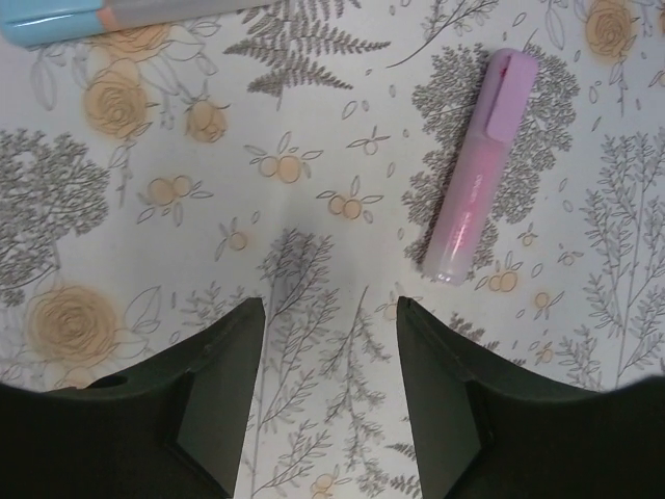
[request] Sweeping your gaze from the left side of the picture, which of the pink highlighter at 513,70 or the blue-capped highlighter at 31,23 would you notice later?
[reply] the pink highlighter
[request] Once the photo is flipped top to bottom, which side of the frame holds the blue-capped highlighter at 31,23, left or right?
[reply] left
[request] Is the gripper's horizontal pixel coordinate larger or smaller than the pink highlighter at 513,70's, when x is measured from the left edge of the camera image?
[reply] smaller
